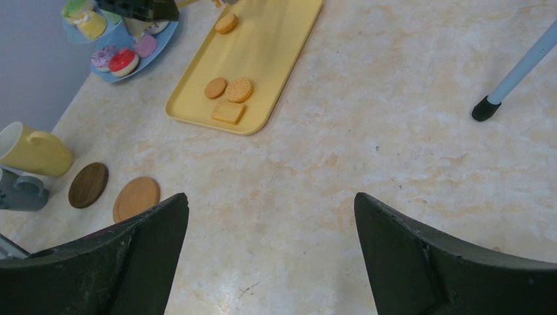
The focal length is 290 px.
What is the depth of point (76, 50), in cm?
73.6
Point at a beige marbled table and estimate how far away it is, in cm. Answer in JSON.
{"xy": [394, 132], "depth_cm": 35.2}
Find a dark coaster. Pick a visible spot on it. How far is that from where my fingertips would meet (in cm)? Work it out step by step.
Where the fingertips would meet: pixel (271, 198), depth ~ 14.9 cm
Dark coaster: pixel (87, 184), depth ~ 51.9 cm
Forward = object depth - fingertip depth = 51.9 - 14.9 = 37.0 cm
Right of the fingertips ~ -34.9 cm
Down from the fingertips ~ 2.6 cm
Distance = sqrt(forward**2 + right**2 + down**2) = sqrt(37.0**2 + (-34.9)**2 + 2.6**2) = 50.9 cm
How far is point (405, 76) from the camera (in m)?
0.38
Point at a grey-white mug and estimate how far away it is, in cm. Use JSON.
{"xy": [20, 191], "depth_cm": 50.8}
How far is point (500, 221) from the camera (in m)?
0.27
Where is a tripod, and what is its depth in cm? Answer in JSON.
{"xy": [487, 108], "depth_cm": 30.2}
